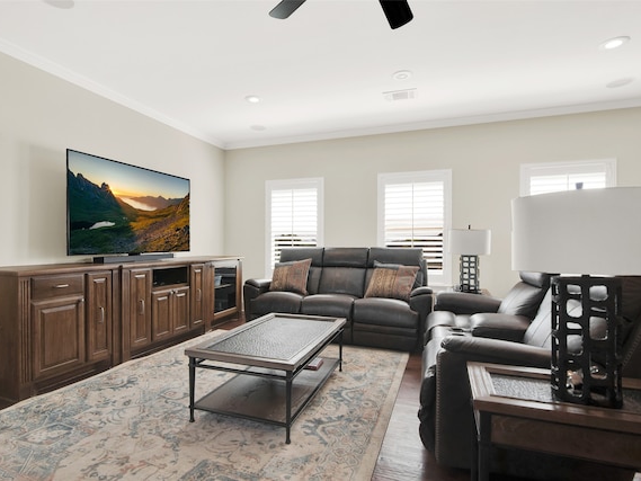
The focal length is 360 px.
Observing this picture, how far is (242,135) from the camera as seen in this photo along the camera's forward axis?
17.9 ft

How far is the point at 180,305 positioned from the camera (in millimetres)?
3973

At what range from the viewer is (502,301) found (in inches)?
130

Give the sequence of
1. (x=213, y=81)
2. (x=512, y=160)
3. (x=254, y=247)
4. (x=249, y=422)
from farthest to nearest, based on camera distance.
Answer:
(x=254, y=247)
(x=512, y=160)
(x=213, y=81)
(x=249, y=422)

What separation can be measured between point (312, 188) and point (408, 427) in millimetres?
3870

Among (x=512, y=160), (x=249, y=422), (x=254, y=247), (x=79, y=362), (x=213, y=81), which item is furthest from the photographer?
(x=254, y=247)

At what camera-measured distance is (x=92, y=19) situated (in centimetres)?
255

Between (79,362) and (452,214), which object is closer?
(79,362)

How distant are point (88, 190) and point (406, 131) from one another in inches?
154

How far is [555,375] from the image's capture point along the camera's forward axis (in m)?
1.35

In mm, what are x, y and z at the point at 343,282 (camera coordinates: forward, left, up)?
(4532, -279, -522)

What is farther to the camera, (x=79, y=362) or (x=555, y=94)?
(x=555, y=94)

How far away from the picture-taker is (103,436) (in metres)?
2.00

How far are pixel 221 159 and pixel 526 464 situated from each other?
5.47m

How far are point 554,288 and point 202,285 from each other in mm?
3734

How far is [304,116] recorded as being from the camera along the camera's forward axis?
15.2 ft

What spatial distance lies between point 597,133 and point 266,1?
4058mm

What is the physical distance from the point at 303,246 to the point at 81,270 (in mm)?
3177

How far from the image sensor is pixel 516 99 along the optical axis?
13.6ft

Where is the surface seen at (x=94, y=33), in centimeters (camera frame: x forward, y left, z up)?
(272, 175, 160)

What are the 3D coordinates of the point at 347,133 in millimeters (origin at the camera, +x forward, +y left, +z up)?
(5230, -387, 1554)

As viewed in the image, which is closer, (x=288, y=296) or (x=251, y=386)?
(x=251, y=386)

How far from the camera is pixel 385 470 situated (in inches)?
70.4
